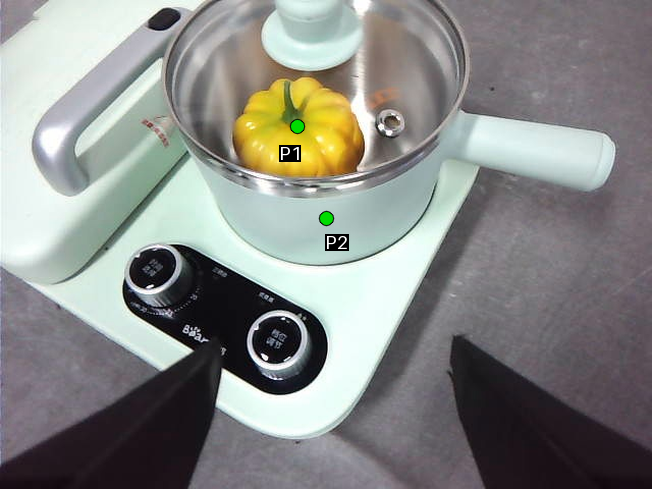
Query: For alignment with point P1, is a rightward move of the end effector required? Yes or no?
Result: No
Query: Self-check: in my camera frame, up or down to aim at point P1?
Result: Up
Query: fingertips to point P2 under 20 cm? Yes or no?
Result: Yes
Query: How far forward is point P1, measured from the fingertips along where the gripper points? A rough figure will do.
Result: 17 cm
